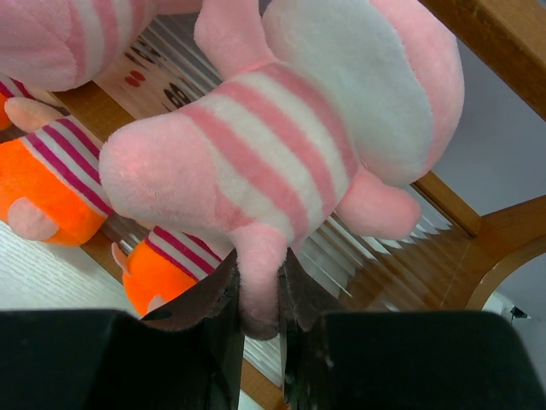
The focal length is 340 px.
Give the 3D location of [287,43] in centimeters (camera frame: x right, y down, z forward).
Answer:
(0.5, -6.7, 13.6)

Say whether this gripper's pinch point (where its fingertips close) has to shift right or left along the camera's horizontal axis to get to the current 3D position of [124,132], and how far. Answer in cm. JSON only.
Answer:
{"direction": "left", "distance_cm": 4.5}

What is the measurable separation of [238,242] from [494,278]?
0.541ft

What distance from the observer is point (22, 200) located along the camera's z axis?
8.11 inches

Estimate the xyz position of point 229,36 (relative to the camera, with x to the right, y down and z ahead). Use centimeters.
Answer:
(-1.9, -7.2, 14.2)

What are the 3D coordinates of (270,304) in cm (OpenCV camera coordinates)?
(-0.2, 3.1, 11.0)

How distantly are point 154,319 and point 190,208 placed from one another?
0.054m

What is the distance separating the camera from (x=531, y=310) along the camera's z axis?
1.416 ft

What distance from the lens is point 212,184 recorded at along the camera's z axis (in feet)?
0.389

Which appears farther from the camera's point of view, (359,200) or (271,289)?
(359,200)

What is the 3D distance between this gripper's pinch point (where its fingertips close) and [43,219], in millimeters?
155

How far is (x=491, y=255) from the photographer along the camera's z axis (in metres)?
0.205

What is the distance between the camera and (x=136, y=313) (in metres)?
0.288

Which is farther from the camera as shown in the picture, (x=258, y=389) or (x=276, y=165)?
(x=258, y=389)

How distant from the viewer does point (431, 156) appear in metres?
0.137

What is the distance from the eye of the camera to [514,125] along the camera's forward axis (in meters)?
0.266

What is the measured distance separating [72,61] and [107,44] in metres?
0.017

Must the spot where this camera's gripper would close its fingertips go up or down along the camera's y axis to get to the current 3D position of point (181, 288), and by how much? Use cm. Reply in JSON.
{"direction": "down", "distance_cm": 3.3}

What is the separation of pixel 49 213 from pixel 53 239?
0.021 m

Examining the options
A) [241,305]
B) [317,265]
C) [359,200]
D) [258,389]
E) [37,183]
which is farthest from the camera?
[317,265]

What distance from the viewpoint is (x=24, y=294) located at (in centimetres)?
26.7

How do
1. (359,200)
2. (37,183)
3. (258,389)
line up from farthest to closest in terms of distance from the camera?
1. (258,389)
2. (37,183)
3. (359,200)

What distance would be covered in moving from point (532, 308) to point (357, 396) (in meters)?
0.526

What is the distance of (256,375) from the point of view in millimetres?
282

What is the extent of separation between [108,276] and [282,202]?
0.760 feet

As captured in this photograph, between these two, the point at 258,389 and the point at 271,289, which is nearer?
the point at 271,289

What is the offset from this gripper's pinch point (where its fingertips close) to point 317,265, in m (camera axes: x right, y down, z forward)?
(0.050, 0.041, 0.202)
